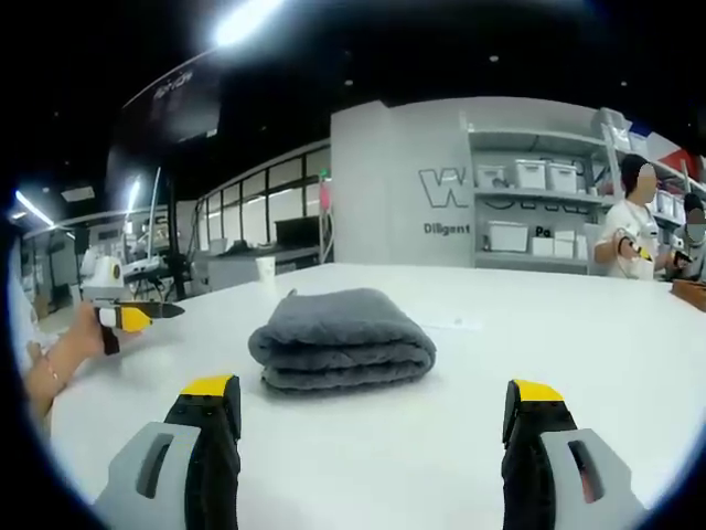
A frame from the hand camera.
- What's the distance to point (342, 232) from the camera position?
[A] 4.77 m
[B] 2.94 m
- [B] 2.94 m
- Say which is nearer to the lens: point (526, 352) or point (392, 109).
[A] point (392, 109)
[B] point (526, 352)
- [B] point (526, 352)
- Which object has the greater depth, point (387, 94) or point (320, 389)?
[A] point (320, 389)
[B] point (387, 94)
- [B] point (387, 94)
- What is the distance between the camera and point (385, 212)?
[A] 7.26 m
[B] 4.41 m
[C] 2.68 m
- [C] 2.68 m
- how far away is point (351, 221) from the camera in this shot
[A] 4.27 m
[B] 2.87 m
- [B] 2.87 m
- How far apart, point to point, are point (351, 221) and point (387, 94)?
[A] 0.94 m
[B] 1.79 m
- [B] 1.79 m
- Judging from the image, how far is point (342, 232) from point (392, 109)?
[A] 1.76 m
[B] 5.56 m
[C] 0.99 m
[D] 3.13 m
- [A] 1.76 m
